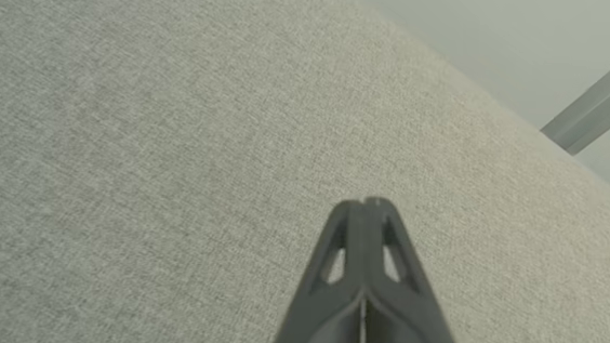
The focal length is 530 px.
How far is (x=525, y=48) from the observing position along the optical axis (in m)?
0.72

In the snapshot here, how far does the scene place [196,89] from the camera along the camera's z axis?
247 millimetres

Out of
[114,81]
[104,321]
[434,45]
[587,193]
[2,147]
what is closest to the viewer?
[104,321]

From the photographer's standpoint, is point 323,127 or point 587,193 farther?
point 587,193

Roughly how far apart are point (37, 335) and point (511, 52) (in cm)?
71.5

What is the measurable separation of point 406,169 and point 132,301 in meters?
0.16

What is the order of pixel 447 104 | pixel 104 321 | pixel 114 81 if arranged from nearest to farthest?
pixel 104 321, pixel 114 81, pixel 447 104

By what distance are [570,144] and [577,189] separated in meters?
0.45

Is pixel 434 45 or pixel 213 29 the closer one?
pixel 213 29

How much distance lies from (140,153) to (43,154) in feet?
0.11

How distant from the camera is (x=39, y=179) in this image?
0.18 m

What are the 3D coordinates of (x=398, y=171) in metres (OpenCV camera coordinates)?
(0.051, 0.000, 0.281)

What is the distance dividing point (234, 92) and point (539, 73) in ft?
2.01

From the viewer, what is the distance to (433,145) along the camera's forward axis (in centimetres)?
31.6

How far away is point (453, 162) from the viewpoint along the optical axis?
12.47 inches

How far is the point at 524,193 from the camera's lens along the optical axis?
338 millimetres

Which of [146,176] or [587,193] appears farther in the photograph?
[587,193]

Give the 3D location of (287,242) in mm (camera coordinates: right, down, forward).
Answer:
(-7, 29, 216)

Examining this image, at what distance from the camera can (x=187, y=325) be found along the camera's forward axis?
177 mm

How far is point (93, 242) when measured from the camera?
180mm

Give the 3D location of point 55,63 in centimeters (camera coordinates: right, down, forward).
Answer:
(-10.0, -4.4, 21.9)

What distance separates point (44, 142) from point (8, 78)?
0.105 ft

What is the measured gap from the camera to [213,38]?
27.7 cm
